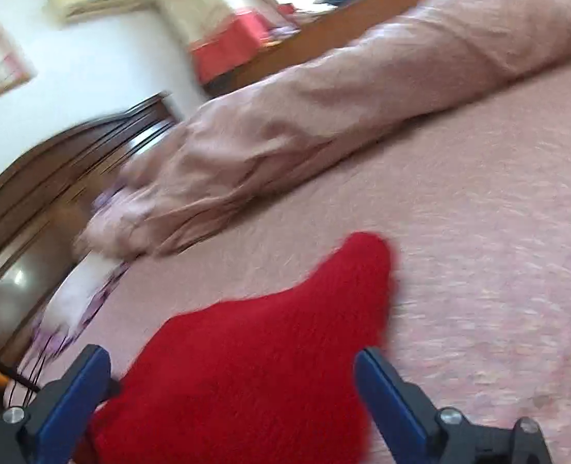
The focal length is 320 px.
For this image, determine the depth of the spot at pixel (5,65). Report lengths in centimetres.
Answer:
104.6 cm.
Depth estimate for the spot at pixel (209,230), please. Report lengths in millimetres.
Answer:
650 mm.
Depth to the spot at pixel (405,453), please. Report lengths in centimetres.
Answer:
7.1 cm.
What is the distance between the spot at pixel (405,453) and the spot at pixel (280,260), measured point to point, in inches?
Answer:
13.8 in.
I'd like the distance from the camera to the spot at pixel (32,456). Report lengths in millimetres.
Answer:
45 mm.
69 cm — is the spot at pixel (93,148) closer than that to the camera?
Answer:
No.
